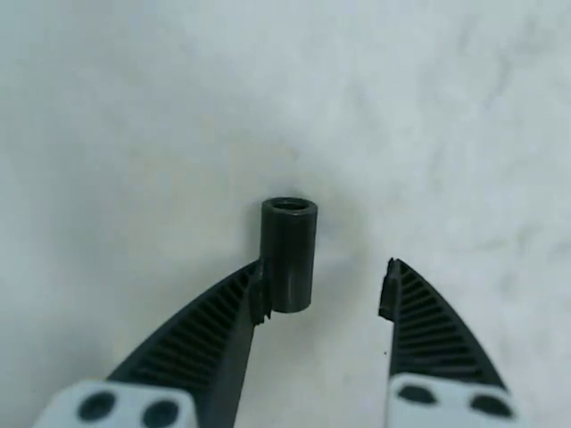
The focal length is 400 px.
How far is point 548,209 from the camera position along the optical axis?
130mm

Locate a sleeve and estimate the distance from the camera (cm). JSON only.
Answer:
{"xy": [291, 254], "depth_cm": 12.6}

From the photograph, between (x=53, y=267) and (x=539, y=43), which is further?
(x=53, y=267)

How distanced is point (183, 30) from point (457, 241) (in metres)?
0.116

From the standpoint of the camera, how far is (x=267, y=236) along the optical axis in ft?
0.419

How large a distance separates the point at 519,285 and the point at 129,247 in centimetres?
14.5

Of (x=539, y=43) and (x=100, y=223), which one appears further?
(x=100, y=223)

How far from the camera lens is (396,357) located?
3.50 inches

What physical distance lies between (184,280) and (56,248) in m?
0.056

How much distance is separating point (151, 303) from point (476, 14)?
0.156 metres

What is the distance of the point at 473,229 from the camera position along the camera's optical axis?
0.136 meters

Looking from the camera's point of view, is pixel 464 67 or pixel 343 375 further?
pixel 343 375

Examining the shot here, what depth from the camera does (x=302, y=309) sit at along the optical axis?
0.443ft

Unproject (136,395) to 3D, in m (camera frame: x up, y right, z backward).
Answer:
(-0.034, -0.029, -0.075)

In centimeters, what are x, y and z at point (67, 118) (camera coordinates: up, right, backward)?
(3.6, -8.4, -15.0)

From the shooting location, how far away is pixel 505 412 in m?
0.074

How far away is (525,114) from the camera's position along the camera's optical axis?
12.3 centimetres

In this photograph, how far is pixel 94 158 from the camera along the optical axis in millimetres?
152
